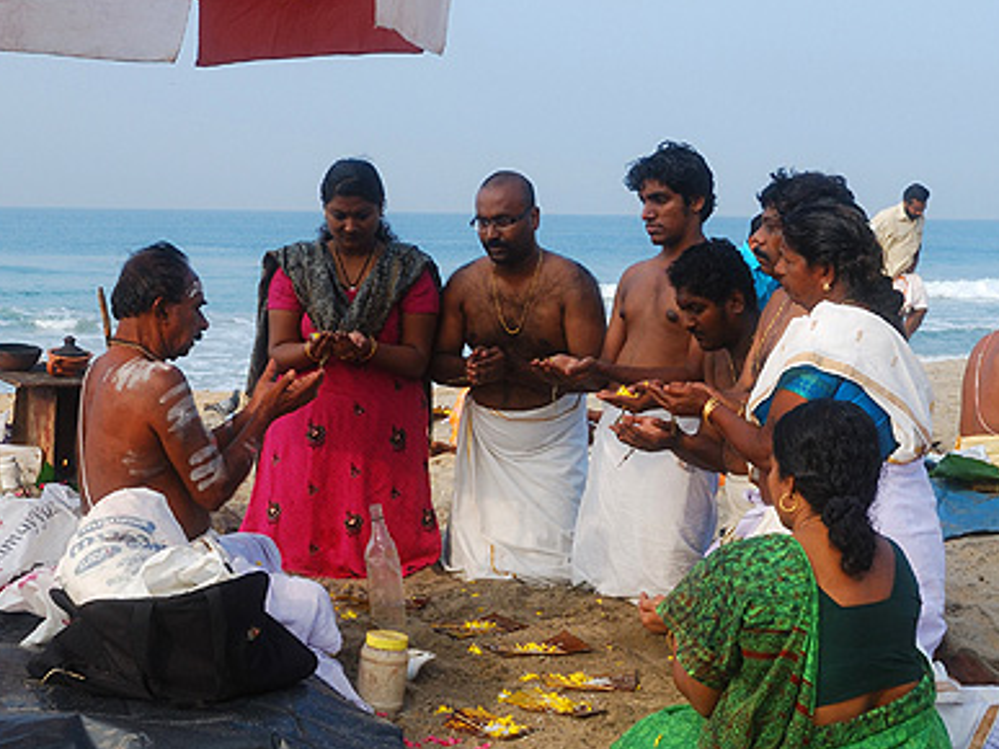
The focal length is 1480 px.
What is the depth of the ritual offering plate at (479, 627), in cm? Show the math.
Edges: (437, 632), (517, 620)
True span ≈ 32.3 cm
Span in pixels = √((517 − 437)² + (632 − 620)²) = 81 px
Distance from the camera = focal length × true span ÷ span in pixels = 1480 × 32.3 ÷ 81 = 590.2 cm
